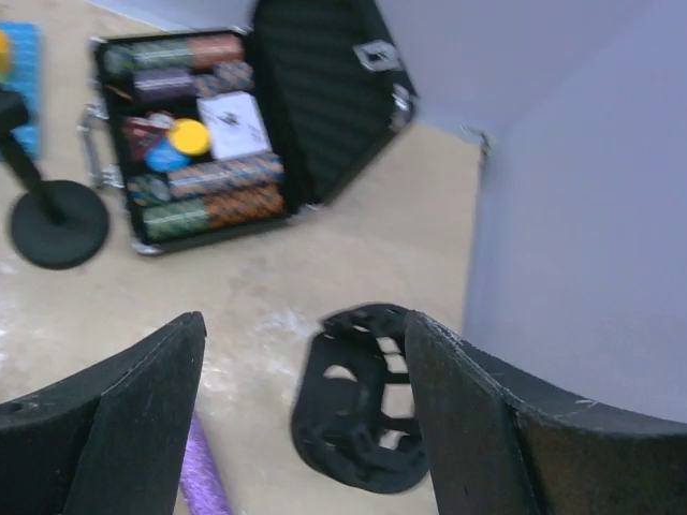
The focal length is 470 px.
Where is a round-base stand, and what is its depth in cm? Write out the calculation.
Pixel: (56, 246)
Edges: (16, 250), (101, 200)
Size in pixels = √((101 − 16)² + (250 − 200)²) = 99 px
Actual size ≈ 10.6 cm
Distance = focal length × actual size ÷ size in pixels = 470 × 10.6 ÷ 99 = 50.3 cm
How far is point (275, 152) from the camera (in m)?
0.611
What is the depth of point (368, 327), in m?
0.279
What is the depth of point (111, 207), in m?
0.564
